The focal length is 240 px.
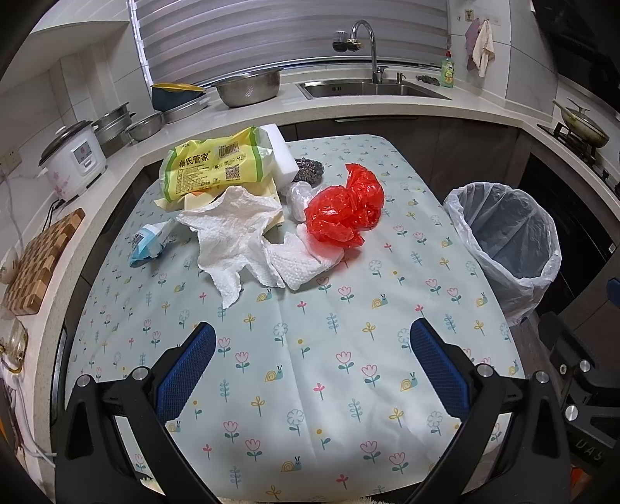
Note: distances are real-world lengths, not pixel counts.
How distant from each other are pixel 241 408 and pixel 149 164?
741 millimetres

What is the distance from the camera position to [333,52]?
2.949ft

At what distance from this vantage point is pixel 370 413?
0.595 ft

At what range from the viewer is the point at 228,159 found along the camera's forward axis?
311 millimetres

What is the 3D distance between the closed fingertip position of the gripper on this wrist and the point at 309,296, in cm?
14.6

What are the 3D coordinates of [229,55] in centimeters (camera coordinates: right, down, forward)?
(-39.6, -96.3, 82.3)

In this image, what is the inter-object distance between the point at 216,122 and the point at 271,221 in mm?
548

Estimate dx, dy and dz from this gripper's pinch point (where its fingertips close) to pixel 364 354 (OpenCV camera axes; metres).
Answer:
(0.054, 0.069, 0.091)

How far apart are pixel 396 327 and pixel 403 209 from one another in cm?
19.7

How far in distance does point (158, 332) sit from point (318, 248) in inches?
9.53

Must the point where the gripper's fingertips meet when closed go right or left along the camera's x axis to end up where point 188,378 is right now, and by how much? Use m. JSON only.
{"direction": "left", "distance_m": 0.049}

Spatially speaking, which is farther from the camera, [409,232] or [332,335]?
[409,232]

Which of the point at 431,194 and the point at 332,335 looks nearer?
the point at 332,335

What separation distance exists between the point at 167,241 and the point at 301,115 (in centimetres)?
48.7

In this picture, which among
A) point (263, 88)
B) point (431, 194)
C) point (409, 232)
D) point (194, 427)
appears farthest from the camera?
point (263, 88)

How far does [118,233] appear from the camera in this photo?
0.439 metres

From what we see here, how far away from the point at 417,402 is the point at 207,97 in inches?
47.91

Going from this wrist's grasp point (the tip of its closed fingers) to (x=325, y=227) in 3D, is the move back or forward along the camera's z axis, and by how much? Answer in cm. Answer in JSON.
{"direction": "forward", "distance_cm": 11.2}

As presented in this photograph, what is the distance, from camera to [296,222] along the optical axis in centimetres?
36.3

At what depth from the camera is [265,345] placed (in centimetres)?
24.1

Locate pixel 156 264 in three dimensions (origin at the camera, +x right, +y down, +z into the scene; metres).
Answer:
(-0.262, 0.021, 0.346)

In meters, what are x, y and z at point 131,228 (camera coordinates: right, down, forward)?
(-0.418, -0.055, 0.442)

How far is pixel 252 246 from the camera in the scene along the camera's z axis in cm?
29.5

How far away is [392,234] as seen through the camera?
323mm

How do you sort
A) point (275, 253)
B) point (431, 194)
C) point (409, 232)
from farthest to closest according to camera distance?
point (431, 194) > point (409, 232) > point (275, 253)

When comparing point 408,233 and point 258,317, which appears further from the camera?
point 408,233

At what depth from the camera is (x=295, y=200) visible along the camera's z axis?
32.9 cm
